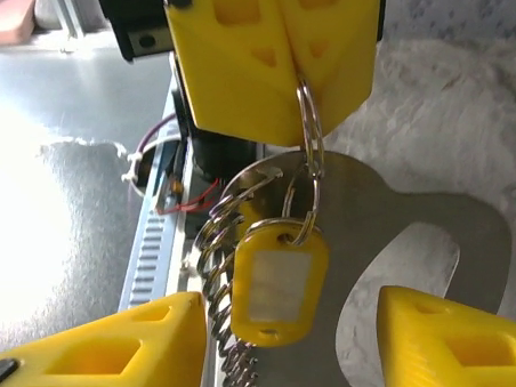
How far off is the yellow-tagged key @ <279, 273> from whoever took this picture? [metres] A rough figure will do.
0.09
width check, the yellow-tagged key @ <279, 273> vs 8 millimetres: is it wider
yes
